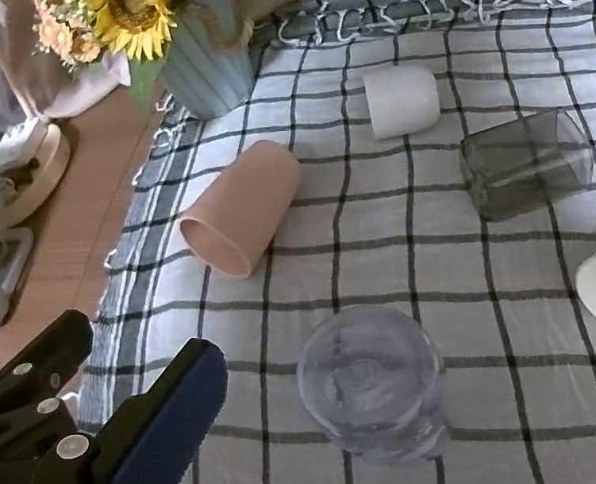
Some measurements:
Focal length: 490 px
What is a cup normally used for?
Holding drinks

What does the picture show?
Several cups lie on a checked cloth near a vase of flowers, with a black and blue gripper at the lower left.

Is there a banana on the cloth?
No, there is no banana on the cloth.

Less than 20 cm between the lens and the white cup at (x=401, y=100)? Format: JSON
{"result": false}

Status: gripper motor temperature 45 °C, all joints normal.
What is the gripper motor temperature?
45 °C

